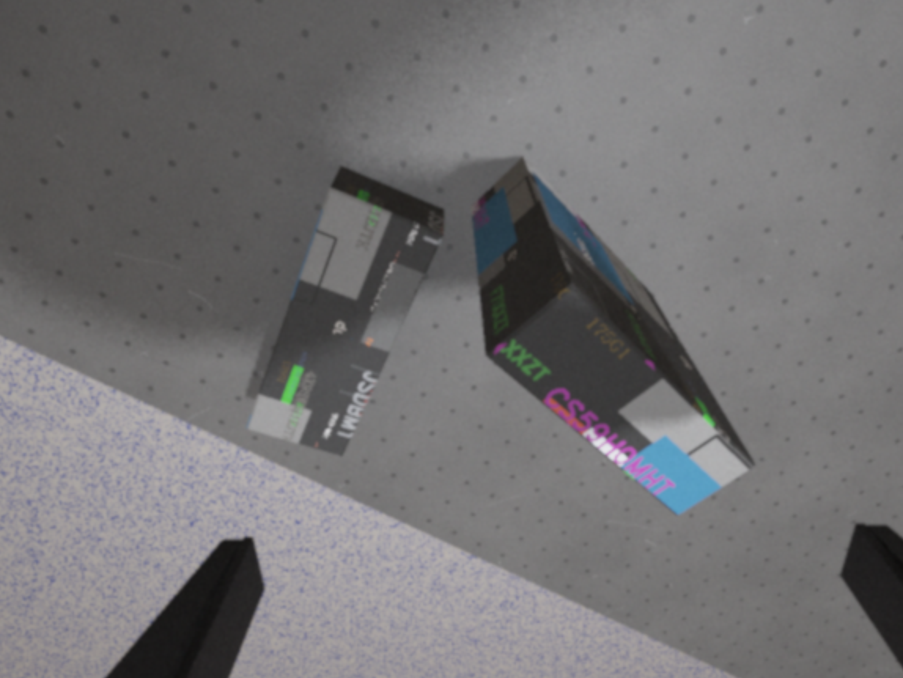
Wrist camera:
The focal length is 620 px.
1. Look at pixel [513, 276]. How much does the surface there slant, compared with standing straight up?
0°
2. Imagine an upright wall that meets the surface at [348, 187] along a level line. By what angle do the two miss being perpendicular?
89°
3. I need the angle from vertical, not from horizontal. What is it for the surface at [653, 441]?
90°
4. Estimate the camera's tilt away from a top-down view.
32°
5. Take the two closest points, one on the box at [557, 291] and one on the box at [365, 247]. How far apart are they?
0.9cm
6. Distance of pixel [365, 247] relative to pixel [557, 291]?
8.7cm
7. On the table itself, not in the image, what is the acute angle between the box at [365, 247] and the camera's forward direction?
24°
